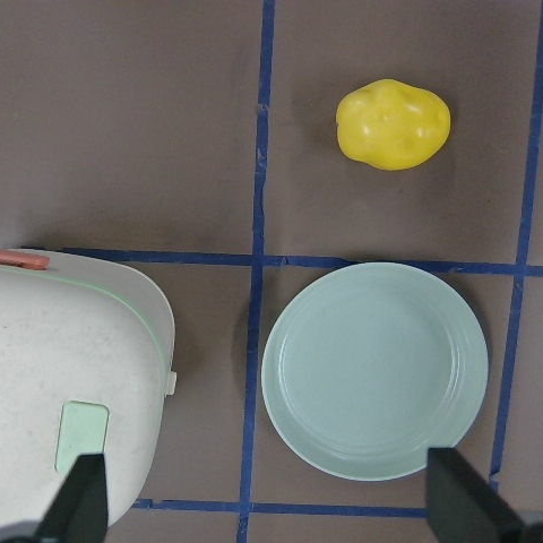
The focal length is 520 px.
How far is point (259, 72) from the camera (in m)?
0.45
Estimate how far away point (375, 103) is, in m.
0.41
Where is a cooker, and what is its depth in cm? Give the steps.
Location: (7, 397)
Endpoints: (18, 250), (18, 520)
Span in pixels = 520 - 250 = 270 px
Actual span ~ 16.1 cm
Distance = focal length * actual span / span in pixels = 520 * 16.1 / 270 = 31.0 cm
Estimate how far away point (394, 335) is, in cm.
47.4
